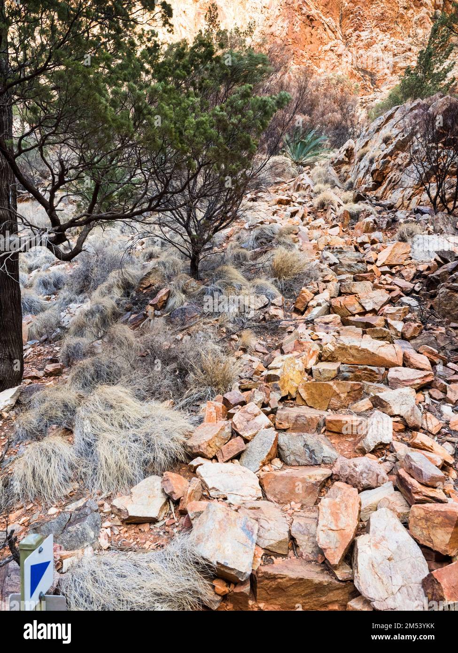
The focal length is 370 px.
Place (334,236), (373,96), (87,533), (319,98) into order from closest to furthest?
(87,533)
(334,236)
(319,98)
(373,96)

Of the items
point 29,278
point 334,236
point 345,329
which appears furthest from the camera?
point 29,278

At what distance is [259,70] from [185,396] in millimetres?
6002

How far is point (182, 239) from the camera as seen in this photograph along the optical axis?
7906 millimetres

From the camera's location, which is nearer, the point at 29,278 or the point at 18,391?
the point at 18,391

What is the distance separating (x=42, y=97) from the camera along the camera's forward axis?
3369 millimetres

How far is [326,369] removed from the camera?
365cm

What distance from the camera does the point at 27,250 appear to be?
4.33 metres

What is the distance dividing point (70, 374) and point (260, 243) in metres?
4.21

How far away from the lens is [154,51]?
3986 mm

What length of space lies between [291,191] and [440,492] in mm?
8047

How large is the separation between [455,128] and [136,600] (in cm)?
835

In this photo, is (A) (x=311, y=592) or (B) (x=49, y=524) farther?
(B) (x=49, y=524)

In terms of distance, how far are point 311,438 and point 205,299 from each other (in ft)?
10.3

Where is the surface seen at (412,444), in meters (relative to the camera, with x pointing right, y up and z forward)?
(1.37, -0.88, 2.78)

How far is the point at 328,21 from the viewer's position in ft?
68.5

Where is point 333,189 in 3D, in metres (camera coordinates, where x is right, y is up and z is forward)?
(2.45, 3.23, 8.74)

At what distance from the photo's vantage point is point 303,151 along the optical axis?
35.2 ft

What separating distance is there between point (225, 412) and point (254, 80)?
6.20m

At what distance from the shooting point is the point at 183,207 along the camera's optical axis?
20.1 feet

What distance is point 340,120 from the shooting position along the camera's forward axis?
45.3 feet

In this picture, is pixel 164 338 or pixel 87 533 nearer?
pixel 87 533

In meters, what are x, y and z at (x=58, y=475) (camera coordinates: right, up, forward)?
(-1.34, -1.16, 2.90)
